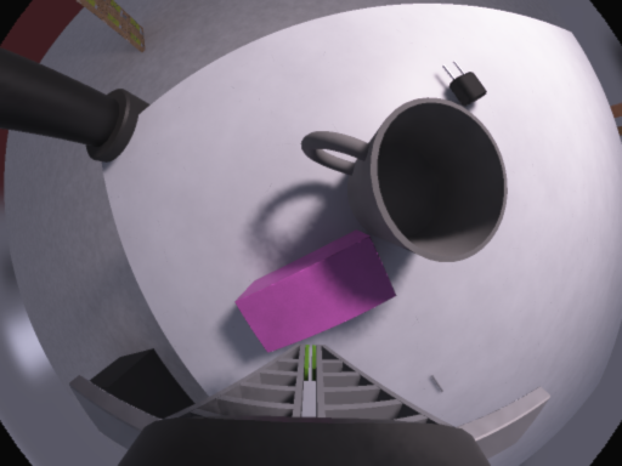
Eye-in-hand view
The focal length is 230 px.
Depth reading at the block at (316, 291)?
About 0.134 m
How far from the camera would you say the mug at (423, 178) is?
About 0.170 m
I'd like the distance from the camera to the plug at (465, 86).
About 0.142 m
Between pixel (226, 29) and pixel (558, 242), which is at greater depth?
Pixel (226, 29)
